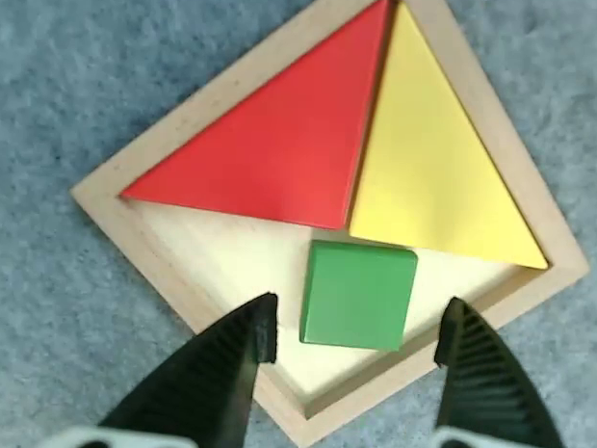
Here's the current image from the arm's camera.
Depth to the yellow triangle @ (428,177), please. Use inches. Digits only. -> 5.2
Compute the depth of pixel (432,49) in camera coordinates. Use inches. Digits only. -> 4.8
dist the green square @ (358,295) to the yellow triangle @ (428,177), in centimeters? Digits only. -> 4.3
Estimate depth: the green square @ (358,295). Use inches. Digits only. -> 5.5
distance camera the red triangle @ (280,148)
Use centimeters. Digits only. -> 12.9
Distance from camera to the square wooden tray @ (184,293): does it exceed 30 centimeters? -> no
